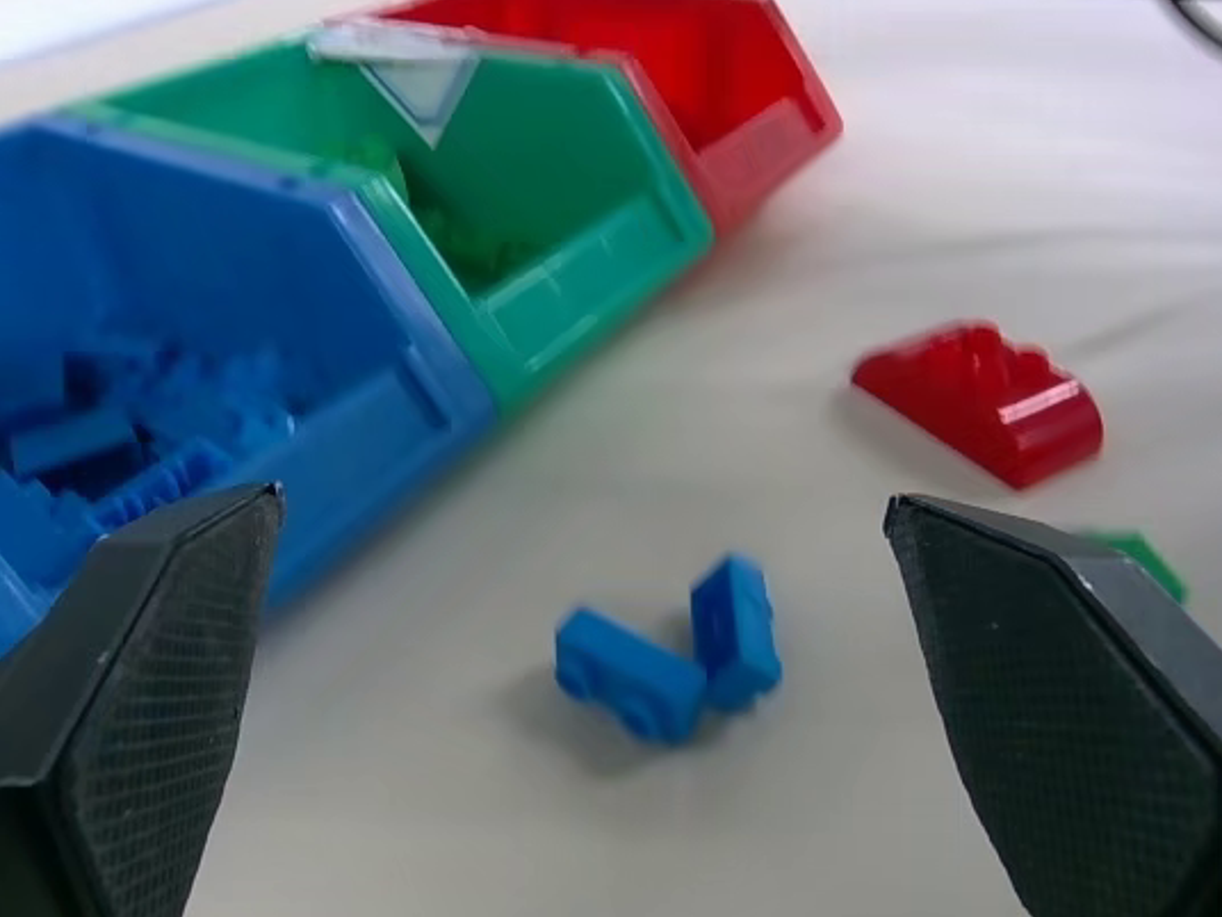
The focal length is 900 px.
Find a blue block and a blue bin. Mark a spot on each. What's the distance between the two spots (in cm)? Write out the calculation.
Blue block: pixel (607, 667), depth ≈ 18.3 cm
Blue bin: pixel (71, 325), depth ≈ 28.4 cm
Offset in the image plane ≈ 18.2 cm
Depth offset = 28.4 − 18.3 = 10.1 cm
Distance = √(offset in the image plane² + depth offset²) = √(18.2² + 10.1²) = 20.8 cm
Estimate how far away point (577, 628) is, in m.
0.190
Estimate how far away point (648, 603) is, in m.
0.208
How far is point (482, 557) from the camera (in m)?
0.225
